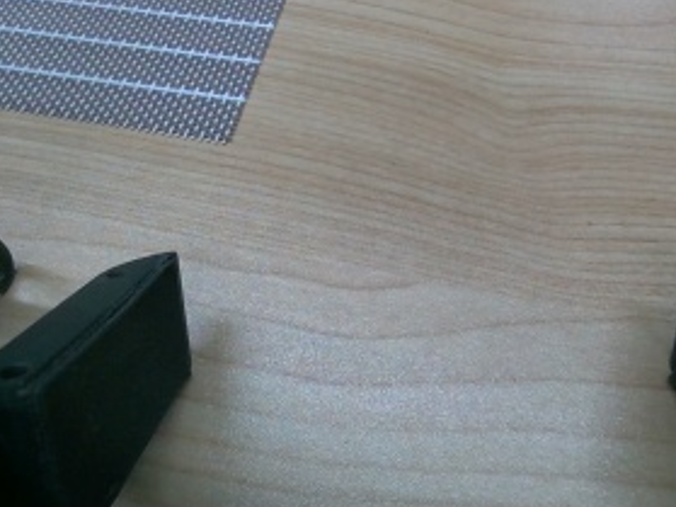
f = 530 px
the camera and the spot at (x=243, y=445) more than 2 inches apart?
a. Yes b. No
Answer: a
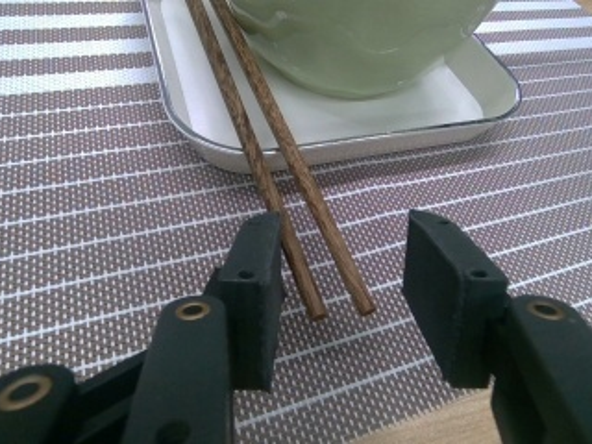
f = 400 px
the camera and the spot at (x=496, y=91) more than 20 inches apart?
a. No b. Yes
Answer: a
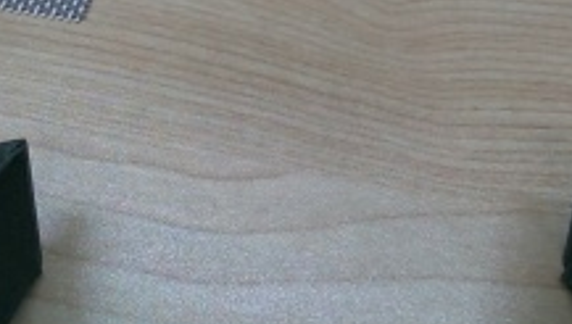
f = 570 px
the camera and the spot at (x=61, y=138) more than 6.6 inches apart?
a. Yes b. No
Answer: b
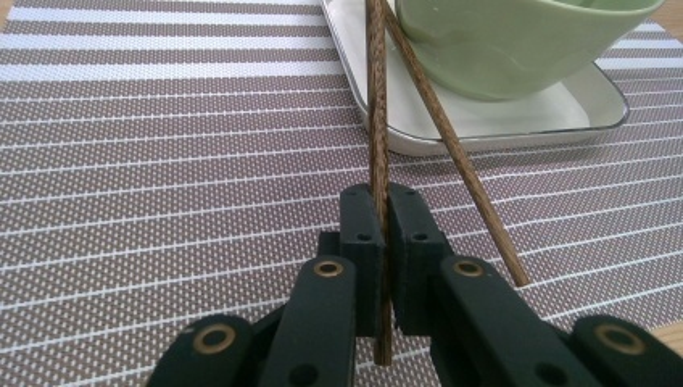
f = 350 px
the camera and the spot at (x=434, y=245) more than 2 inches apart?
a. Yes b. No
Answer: a
